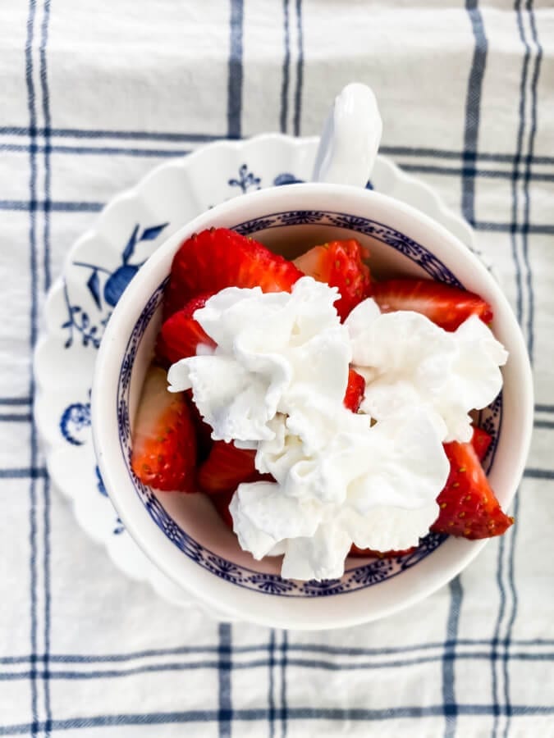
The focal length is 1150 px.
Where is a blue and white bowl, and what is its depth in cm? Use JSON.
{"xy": [194, 515], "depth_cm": 28.4}
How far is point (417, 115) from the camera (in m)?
0.35
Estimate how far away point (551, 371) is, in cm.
36.1
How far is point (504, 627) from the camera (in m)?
0.37
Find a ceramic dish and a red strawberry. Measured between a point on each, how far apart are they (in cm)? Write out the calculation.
Ceramic dish: at (110, 279), depth ≈ 32.6 cm
Red strawberry: at (224, 267), depth ≈ 25.7 cm
Offset in the image plane ≈ 3.6 cm
Depth offset = 32.6 - 25.7 = 6.9 cm
Total distance = √(offset in the image plane² + depth offset²) = √(3.6² + 6.9²) = 7.8 cm
